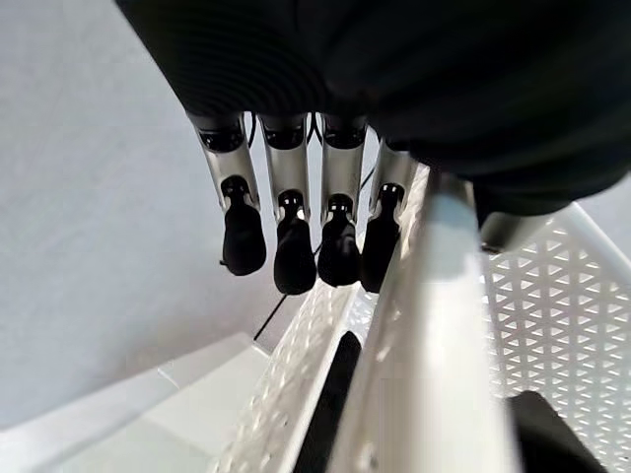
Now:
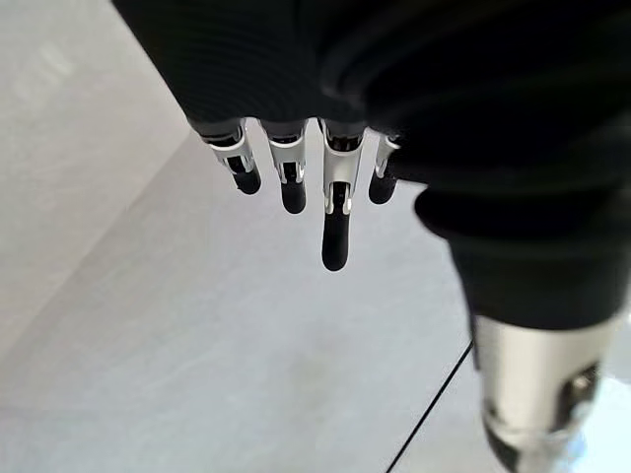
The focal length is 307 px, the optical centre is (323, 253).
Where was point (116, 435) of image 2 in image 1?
[23, 299]
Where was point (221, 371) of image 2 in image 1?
[132, 228]
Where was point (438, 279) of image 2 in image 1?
hidden
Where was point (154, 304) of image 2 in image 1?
[29, 162]
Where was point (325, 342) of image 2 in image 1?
hidden
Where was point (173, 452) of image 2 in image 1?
[93, 305]
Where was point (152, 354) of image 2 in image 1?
[42, 217]
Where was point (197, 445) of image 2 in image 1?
[120, 295]
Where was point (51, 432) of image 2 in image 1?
out of view
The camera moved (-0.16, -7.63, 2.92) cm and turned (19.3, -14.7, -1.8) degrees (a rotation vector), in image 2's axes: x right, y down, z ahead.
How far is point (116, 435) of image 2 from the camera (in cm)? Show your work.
In image 1: (23, 299)
Lens distortion: small
Without the rotation = (23, 299) rotated by (-19.3, 14.7, 1.8) degrees = (126, 387)
Shift in y = 387 - 435 = -48 px
Pixels from centre = 387 - 253 = 134 px
Depth = (focal length * move down - pixels from centre * move ahead) / shift = (307 * (-7.63) - 134 * 2.92) / (-48) = (-2342.41 - 391.28) / (-48) = -2733.69 / (-48) = 57.0 cm
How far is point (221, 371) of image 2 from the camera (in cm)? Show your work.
In image 1: (132, 228)
Lens distortion: small
Without the rotation = (132, 228) rotated by (-19.3, 14.7, 1.8) degrees = (224, 326)
Shift in y = 326 - 371 = -45 px
Pixels from centre = 326 - 253 = 73 px
Depth = (focal length * move down - pixels from centre * move ahead) / shift = (307 * (-7.63) - 73 * 2.92) / (-45) = (-2342.41 - 213.16) / (-45) = -2555.57 / (-45) = 56.8 cm
